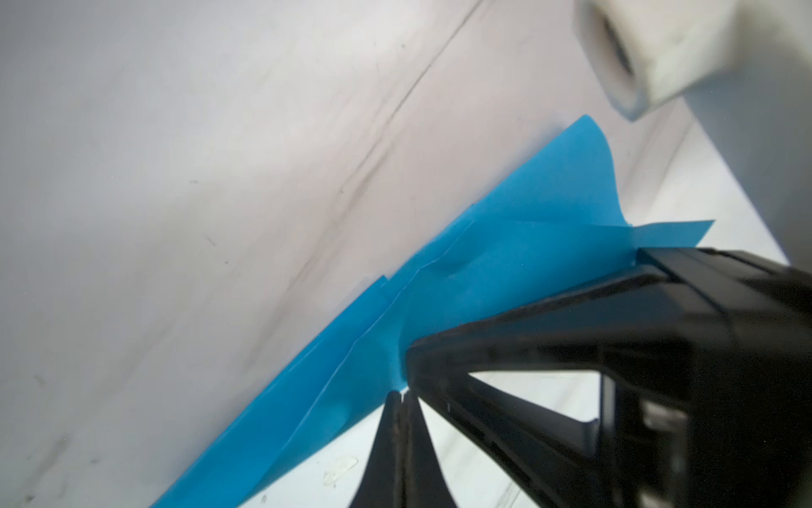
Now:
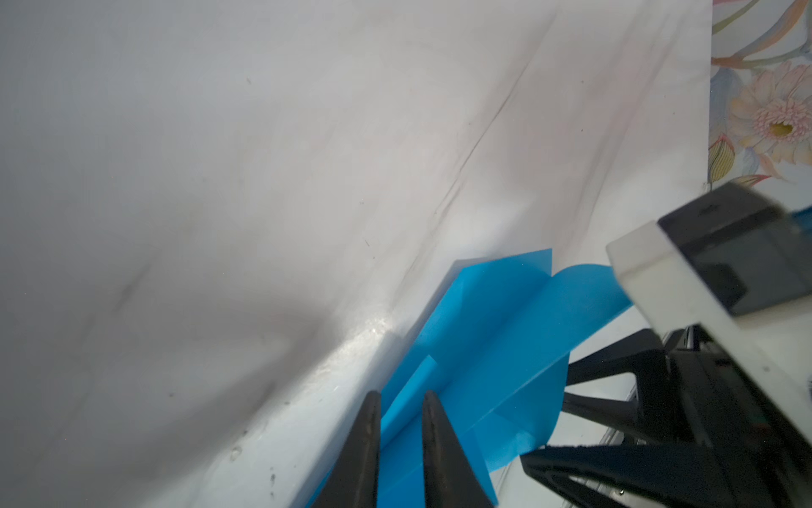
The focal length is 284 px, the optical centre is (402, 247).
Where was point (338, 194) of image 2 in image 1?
[145, 170]
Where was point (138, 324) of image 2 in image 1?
out of view
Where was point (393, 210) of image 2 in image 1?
[257, 190]
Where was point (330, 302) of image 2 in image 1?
[156, 326]
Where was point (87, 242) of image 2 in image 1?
out of view
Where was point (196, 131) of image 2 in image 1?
out of view
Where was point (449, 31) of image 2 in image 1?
out of view
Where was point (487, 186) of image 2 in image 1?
[443, 146]
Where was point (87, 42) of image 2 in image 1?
out of view
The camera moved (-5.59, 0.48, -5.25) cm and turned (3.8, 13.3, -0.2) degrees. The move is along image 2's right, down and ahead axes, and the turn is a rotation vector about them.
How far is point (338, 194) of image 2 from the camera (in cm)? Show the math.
Same point in image 1: (145, 170)
Lens distortion: small
Corrected for the turn = (145, 170) rotated by (-3.8, -13.3, 0.2) degrees = (-2, 169)
Parallax in x = -2 - 338 = -340 px
Pixels from centre = -2 - 402 = -404 px
Depth = (focal length * move right - pixels from centre * move ahead) / parallax = (284 * (-5.59) - (-404) * (-5.25)) / (-340) = (-1587.56 - 2121) / (-340) = -3708.56 / (-340) = 10.9 cm
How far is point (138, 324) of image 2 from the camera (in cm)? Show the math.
Same point in image 1: out of view, so can't triangulate
Depth ≈ 8.0 cm
